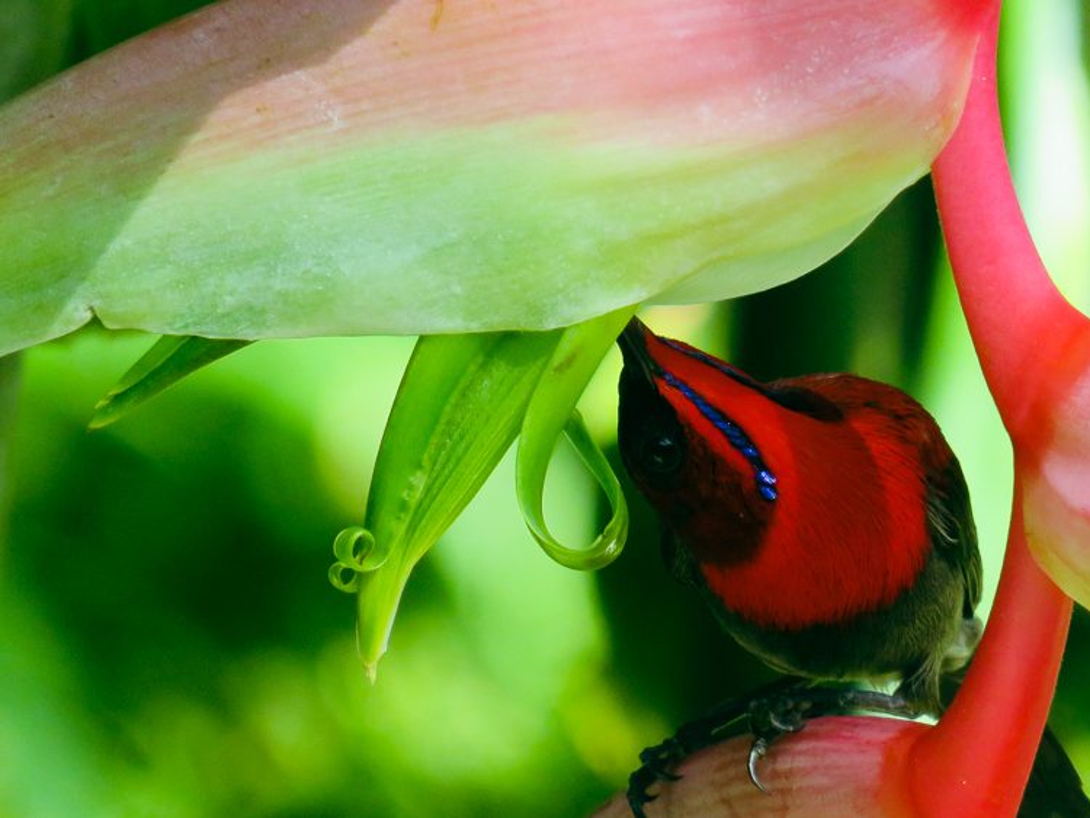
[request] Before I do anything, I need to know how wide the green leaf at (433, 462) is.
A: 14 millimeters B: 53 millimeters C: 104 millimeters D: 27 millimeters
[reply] A
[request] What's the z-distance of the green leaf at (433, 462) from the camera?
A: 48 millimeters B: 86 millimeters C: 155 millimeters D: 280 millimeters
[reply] D
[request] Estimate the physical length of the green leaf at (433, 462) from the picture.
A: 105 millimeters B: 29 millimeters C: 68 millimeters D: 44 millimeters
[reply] D
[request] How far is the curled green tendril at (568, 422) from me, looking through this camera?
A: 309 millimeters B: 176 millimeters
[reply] A
